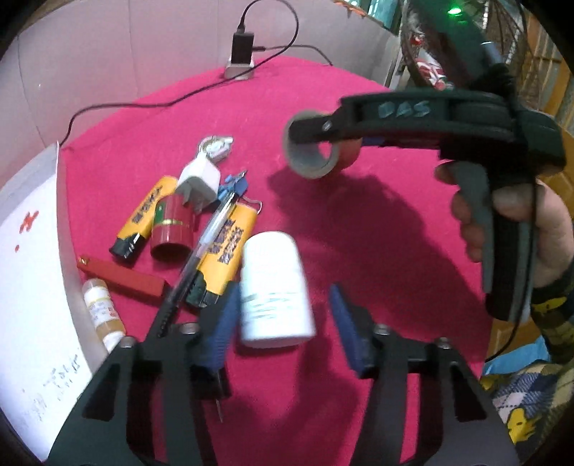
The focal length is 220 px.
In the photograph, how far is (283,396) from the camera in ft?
0.339

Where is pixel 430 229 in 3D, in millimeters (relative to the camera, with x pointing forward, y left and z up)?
(190, -149, 6)

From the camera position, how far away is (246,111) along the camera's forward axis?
0.263 metres

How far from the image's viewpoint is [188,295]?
0.122 metres

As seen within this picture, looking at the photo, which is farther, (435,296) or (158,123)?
(158,123)

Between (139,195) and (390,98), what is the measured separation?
7.89 inches

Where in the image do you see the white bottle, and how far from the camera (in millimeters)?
(274, 290), 106 millimeters

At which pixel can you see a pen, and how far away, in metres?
(204,247), 0.134 metres

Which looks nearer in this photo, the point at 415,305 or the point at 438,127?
the point at 438,127

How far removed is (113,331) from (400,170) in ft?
1.036

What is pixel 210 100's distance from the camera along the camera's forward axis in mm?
277

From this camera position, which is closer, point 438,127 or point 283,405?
point 438,127

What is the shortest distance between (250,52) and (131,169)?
0.306m

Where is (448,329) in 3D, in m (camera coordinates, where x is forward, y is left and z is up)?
(0.134, -0.138, -0.079)

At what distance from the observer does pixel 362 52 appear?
0.915 m

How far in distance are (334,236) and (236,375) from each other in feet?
0.397

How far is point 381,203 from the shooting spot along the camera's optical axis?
0.650ft

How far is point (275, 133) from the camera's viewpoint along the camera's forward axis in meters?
0.238

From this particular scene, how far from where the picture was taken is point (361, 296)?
0.473 feet

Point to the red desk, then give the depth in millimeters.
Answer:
(376, 229), 179 millimeters
